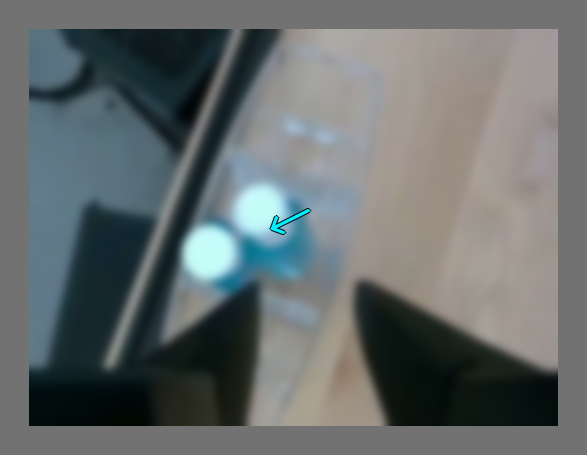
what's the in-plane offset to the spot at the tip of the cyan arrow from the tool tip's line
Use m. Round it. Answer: 0.01 m to the left, 0.01 m up
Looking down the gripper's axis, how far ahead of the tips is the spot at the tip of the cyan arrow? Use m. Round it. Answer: 0.04 m
